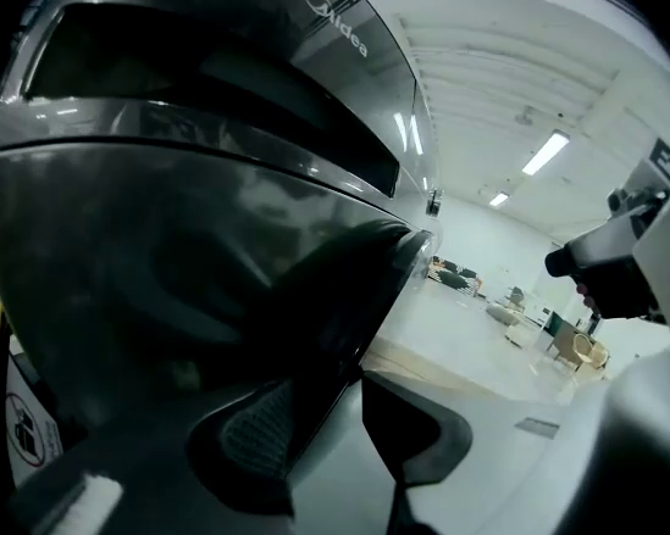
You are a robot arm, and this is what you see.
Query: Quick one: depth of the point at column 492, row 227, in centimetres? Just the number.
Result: 392.4
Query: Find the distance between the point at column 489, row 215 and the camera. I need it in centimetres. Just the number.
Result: 397.6
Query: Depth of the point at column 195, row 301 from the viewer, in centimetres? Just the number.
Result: 5.4
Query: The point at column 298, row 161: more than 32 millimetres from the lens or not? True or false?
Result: True
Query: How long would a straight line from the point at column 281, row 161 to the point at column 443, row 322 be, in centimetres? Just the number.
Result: 290.3
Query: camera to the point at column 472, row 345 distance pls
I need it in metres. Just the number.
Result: 1.912
